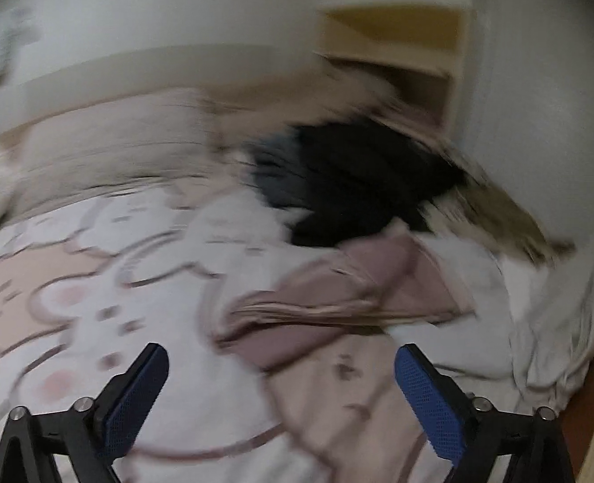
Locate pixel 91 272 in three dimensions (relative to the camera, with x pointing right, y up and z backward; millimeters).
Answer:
(-349, -44, -370)

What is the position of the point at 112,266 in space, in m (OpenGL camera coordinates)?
(-0.311, -0.035, -0.387)

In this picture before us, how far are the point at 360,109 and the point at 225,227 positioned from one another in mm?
776

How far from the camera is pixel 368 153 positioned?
0.574m

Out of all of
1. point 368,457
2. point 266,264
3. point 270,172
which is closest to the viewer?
point 368,457

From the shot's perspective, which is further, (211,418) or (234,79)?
(234,79)

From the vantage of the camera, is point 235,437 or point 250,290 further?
point 250,290

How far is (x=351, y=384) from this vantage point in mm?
266

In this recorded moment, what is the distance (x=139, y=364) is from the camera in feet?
0.274

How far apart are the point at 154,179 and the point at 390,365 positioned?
2.178 feet

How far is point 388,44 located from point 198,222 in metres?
1.371

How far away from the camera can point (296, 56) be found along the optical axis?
1.133m

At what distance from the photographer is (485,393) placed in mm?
242

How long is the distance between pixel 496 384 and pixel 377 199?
1.250 ft

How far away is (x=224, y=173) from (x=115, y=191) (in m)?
0.296

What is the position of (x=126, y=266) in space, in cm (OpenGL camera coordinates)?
(-28.1, -3.6, -39.0)

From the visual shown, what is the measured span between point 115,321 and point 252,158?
0.471 m

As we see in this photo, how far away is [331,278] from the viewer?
33.5 centimetres

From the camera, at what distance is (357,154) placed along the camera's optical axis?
1.820 ft

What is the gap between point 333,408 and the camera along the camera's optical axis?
24.2 cm

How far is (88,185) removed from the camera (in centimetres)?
56.4

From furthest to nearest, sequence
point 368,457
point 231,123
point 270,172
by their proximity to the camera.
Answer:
point 231,123 → point 270,172 → point 368,457

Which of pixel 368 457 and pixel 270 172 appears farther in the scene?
pixel 270 172
